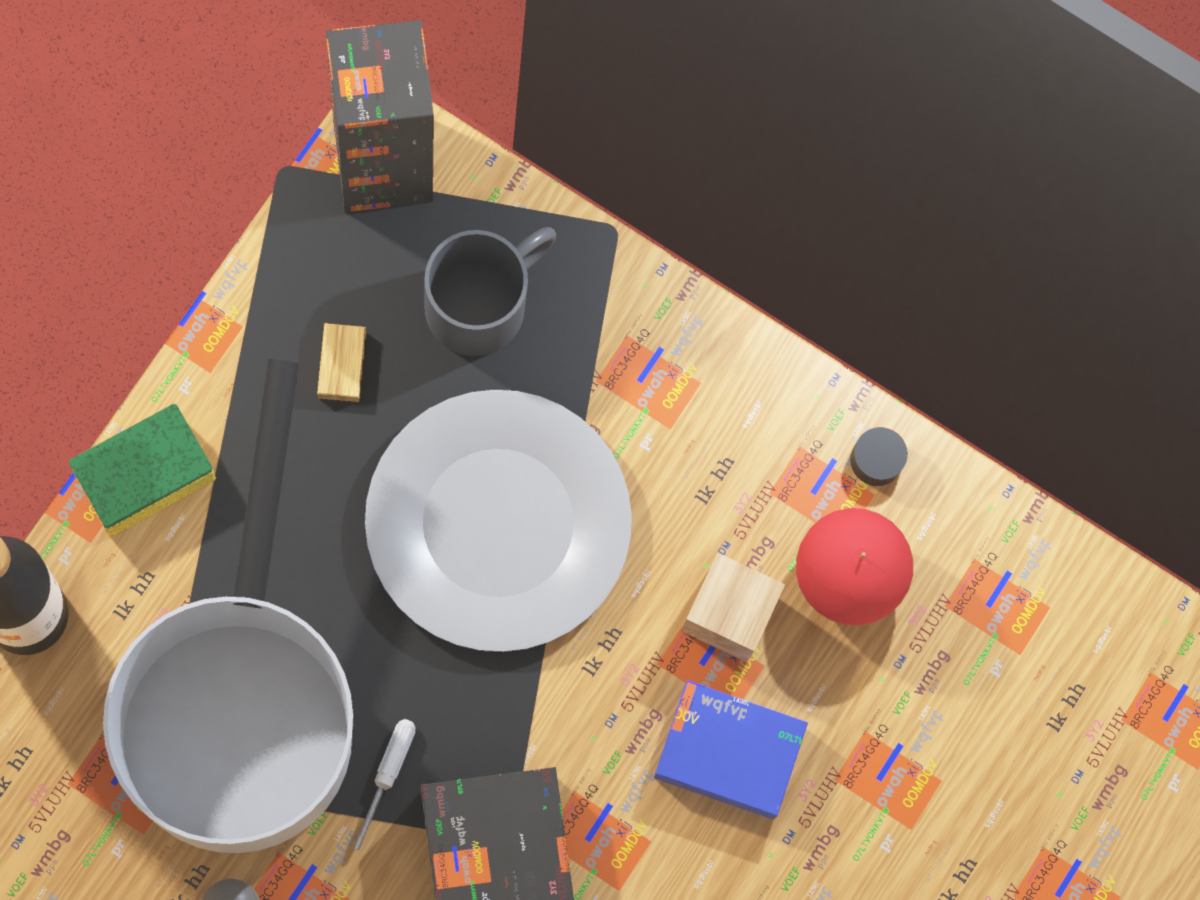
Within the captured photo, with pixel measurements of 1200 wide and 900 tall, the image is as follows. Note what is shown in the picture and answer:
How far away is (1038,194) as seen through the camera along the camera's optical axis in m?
2.61

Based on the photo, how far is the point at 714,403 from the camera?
7.778 ft

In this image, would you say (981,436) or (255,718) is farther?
(981,436)

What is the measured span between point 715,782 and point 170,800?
386mm

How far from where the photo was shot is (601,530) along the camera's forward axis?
2333 millimetres

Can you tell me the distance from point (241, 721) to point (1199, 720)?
691mm

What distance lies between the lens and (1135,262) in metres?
2.62

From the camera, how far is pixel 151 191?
332.6cm

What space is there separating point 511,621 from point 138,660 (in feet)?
0.88

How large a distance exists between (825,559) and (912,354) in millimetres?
924

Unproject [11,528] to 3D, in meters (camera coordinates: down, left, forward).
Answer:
(0.079, 0.592, 3.243)

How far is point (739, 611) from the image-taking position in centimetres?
228.4

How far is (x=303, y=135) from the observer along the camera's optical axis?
10.985 ft

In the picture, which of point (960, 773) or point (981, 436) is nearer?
point (960, 773)

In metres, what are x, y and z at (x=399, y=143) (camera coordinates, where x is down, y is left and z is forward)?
(-0.213, 0.139, 2.243)

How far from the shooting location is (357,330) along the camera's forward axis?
2.35 m
